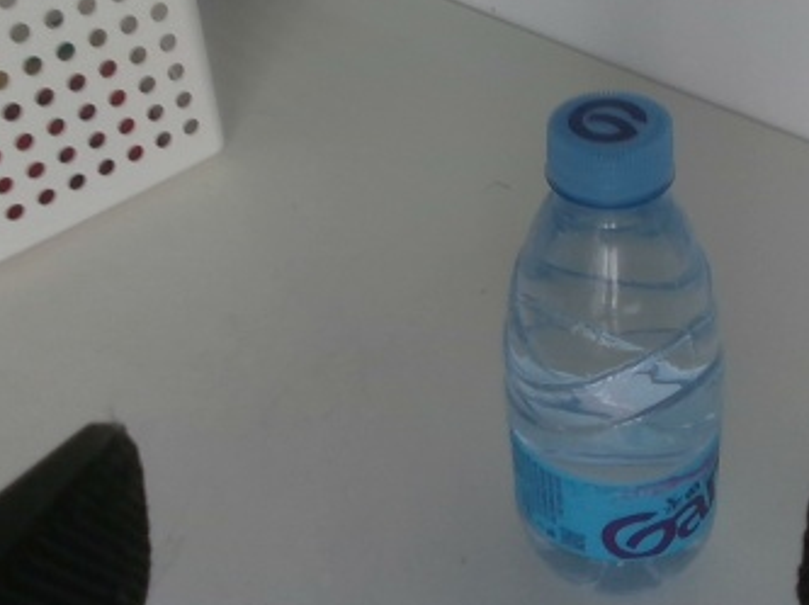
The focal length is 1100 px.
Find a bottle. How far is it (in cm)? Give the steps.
Location: (613, 363)
Opposite edges: (504, 341), (720, 341)
Span in the image = 720 − 504 = 216 px
Physical span ≈ 5.8 cm
Distance from the camera = focal length × physical span ÷ span in the image = 1100 × 5.8 ÷ 216 = 29.5 cm
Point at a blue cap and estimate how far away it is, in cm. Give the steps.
Location: (608, 127)
Opposite edges: (547, 150), (671, 150)
Span in the image = 671 − 547 = 124 px
Physical span ≈ 3.1 cm
Distance from the camera = focal length × physical span ÷ span in the image = 1100 × 3.1 ÷ 124 = 27.5 cm
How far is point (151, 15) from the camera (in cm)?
49.1
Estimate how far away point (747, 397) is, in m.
0.418
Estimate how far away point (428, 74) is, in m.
0.631
